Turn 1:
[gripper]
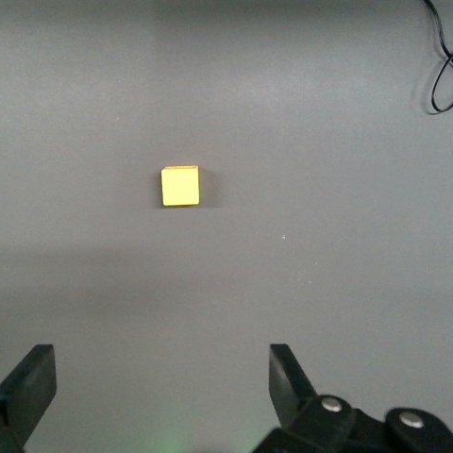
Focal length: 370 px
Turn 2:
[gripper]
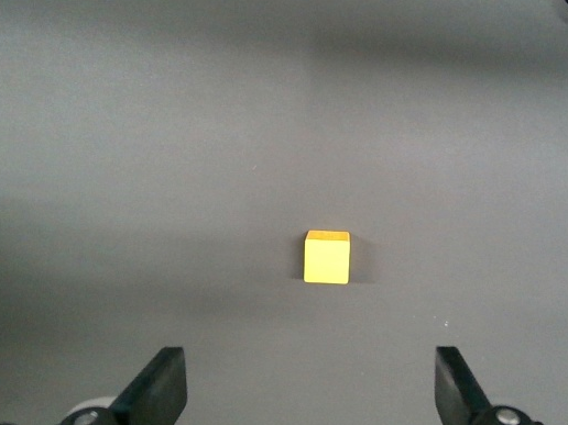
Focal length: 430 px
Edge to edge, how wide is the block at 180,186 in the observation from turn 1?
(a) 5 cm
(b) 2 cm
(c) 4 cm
(a)
